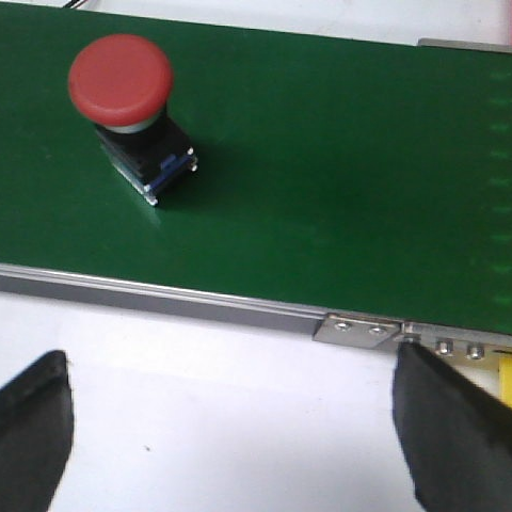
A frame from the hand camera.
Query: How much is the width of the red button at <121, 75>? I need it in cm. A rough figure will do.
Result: 4 centimetres.
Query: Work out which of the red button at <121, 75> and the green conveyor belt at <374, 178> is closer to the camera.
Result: The red button.
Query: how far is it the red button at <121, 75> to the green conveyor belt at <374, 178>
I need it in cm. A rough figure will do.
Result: 13 centimetres.
